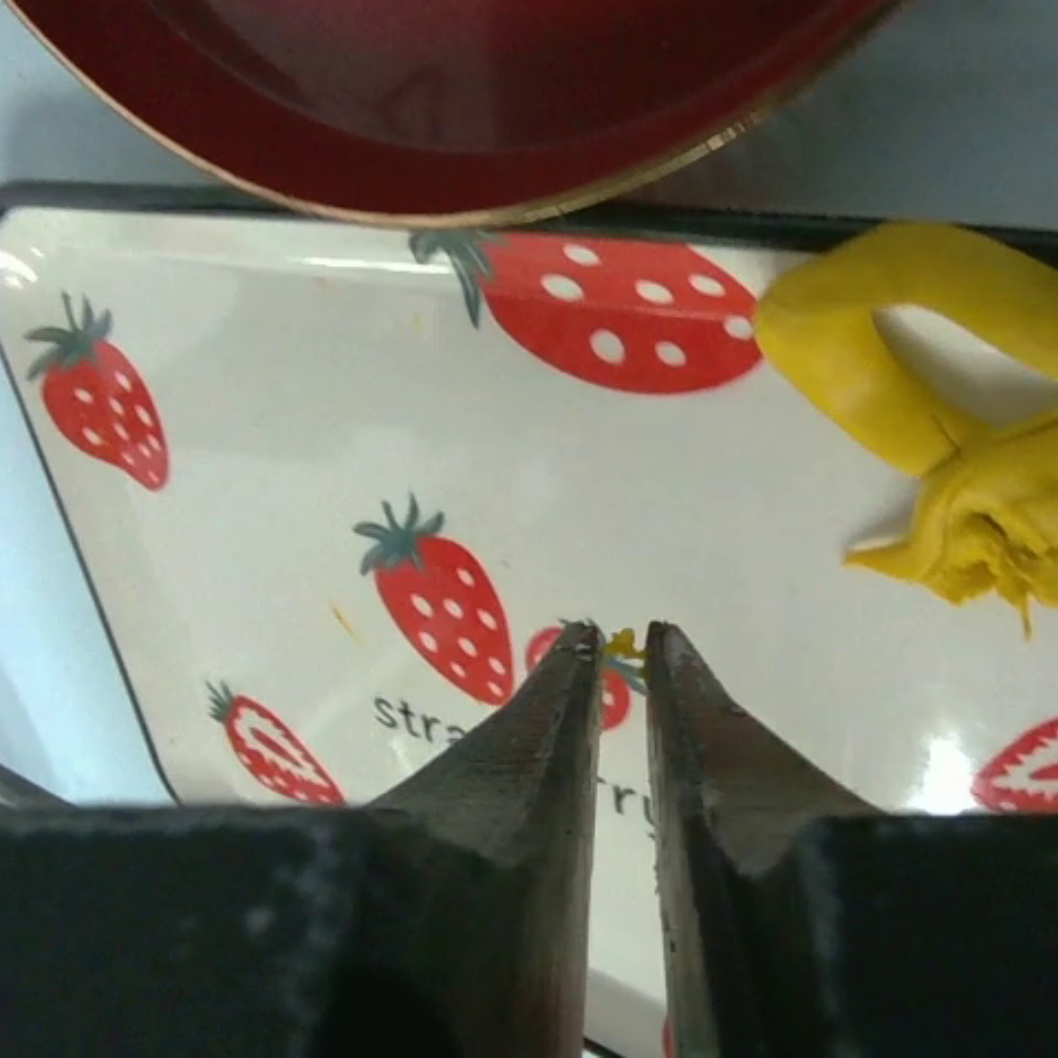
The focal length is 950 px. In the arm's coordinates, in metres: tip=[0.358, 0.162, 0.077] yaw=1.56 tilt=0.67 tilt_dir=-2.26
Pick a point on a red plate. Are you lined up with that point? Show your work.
Red plate: pixel (406, 111)
Going straight down, the gripper lands at: (776, 501)
Gap right in the picture ≈ -0.087 m
Gap up in the picture ≈ 0.071 m
Picture right, in the arm's axes = (cos(yaw), sin(yaw)) = (cos(1.56), sin(1.56)) = (0.011, 1.000)
Picture up, in the arm's axes = (-sin(yaw), cos(yaw)) = (-1.000, 0.011)
Move = gap right × picture right + gap up × picture up = -0.087 × (0.011, 1.000) + 0.071 × (-1.000, 0.011) = (-0.072, -0.086) m
Target = tip + move = (0.358, 0.162) + (-0.072, -0.086) = (0.286, 0.076) m
Distance to move = √((-0.072)² + (-0.086)²) = 0.112 m
Lined up (within 0.02 m)? 0.112 ≥ 0.02, so no
